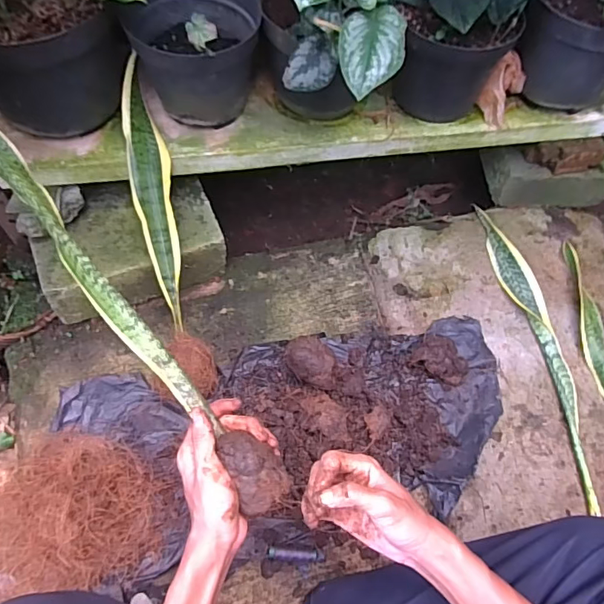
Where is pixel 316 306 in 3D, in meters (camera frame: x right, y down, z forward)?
(0.024, 0.011, 0.753)

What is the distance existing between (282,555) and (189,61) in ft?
2.04

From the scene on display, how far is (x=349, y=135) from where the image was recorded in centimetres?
73.5

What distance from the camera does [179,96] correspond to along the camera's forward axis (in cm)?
68.6

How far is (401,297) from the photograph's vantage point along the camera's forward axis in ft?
2.56

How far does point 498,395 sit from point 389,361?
0.17m

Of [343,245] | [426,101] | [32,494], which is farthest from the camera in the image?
[343,245]

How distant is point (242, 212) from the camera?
971 mm

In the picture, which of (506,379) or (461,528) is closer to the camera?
(461,528)

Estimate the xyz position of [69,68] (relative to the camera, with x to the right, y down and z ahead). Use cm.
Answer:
(-27.6, -27.4, 61.6)

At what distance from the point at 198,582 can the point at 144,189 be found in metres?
0.51

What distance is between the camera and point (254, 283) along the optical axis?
2.554 feet

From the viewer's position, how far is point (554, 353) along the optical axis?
28.29 inches

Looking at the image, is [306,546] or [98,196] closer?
[306,546]

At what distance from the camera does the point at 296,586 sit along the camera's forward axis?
1.830 feet

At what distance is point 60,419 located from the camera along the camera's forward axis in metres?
0.64

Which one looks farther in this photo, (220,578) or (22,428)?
(22,428)

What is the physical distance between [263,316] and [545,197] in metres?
0.56

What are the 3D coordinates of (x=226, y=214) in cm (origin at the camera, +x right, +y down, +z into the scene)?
(-14.4, -16.4, 95.5)

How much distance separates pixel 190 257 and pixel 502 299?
19.89 inches

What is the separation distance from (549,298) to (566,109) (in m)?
0.29

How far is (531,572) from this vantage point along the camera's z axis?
388mm

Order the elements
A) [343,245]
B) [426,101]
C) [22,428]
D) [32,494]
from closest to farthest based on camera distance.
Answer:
[32,494]
[22,428]
[426,101]
[343,245]
